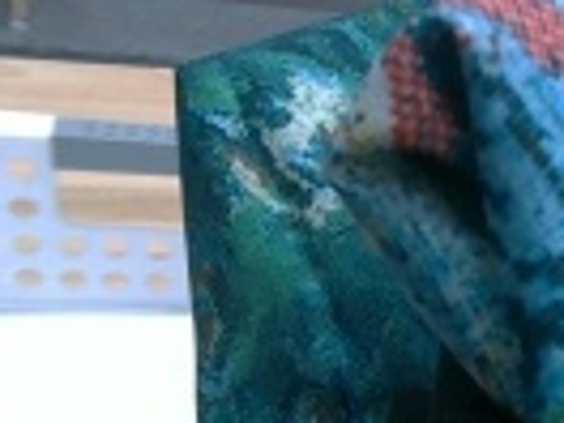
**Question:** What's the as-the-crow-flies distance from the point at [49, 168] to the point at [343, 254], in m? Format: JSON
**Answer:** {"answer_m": 0.224}

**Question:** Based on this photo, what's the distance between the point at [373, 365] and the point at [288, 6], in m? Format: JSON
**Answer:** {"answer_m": 1.668}

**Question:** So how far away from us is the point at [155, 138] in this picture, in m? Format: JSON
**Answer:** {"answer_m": 0.320}

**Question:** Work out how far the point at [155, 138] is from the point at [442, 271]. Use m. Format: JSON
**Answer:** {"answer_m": 0.250}

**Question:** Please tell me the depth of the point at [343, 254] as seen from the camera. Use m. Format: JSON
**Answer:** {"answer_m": 0.113}

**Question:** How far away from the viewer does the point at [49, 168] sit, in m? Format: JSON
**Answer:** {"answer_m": 0.322}

